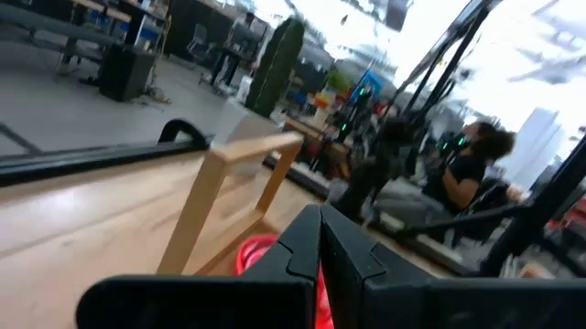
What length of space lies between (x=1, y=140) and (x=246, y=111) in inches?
87.25

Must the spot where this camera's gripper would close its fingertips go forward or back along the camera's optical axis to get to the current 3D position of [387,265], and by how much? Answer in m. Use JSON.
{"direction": "back", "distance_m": 0.047}

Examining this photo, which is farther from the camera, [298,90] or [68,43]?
[298,90]

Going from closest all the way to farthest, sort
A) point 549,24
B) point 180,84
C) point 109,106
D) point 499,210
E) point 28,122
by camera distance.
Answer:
point 499,210
point 28,122
point 109,106
point 549,24
point 180,84

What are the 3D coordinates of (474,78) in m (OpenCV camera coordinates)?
(2.717, -1.345, 4.447)

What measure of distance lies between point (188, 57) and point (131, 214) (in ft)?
18.482

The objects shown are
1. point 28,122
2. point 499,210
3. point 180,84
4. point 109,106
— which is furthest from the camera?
point 180,84

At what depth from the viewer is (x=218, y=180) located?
9.19 inches

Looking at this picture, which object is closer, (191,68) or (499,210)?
(499,210)

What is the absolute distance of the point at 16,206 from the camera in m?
0.309

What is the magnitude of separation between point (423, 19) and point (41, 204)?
5046mm

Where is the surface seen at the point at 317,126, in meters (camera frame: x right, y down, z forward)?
(0.158, -0.288, 2.124)

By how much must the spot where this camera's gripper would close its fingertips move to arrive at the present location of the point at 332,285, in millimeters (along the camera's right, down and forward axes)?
(0, 14, -27)

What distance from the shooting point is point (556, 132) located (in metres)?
3.966

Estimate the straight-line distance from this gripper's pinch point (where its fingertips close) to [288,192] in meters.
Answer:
0.630

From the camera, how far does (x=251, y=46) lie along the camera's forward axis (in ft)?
16.785

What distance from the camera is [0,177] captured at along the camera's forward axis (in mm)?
324

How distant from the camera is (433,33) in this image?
4.311m

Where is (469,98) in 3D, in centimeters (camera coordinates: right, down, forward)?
(267.6, -105.7, 452.3)

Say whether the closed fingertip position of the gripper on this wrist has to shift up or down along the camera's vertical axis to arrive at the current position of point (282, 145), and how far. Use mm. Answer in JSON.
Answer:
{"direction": "up", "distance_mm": 45}

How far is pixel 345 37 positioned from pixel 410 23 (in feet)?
3.192

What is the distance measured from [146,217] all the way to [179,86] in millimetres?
5222

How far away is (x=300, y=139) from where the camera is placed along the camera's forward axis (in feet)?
1.473

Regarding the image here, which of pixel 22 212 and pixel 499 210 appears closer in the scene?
pixel 22 212

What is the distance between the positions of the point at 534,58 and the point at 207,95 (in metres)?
5.072

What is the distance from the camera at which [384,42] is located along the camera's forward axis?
14.986 feet

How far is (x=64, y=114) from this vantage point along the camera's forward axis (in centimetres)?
261.2
